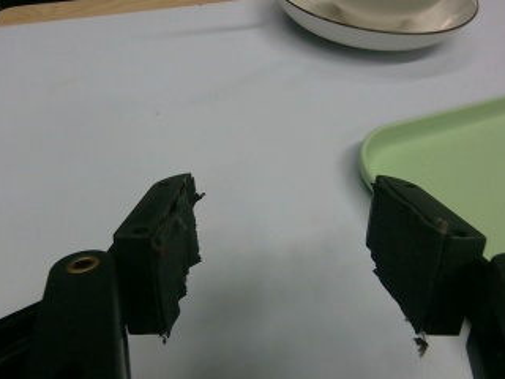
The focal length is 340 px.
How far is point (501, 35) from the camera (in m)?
0.33
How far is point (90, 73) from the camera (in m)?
0.26
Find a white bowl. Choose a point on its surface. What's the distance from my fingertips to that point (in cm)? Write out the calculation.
Where the fingertips would meet: at (280, 212), depth ≈ 11.4 cm
White bowl: at (417, 35), depth ≈ 25.4 cm
Ahead = object depth − fingertip depth = 25.4 − 11.4 = 14.0 cm
Right of the fingertips ≈ 11.5 cm
Down from the fingertips ≈ -12.3 cm
Distance = √(ahead² + right² + down²) = √(14.0² + 11.5² + (-12.3)²) = 21.9 cm
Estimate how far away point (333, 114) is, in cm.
23.8
